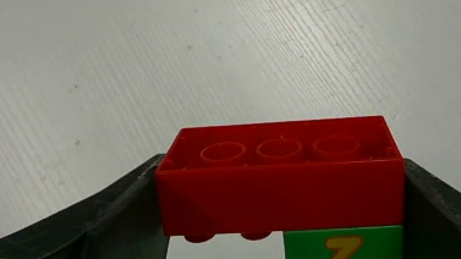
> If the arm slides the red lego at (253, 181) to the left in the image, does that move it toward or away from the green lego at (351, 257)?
Away from.
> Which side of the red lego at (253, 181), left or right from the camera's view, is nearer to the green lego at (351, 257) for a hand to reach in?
Right.
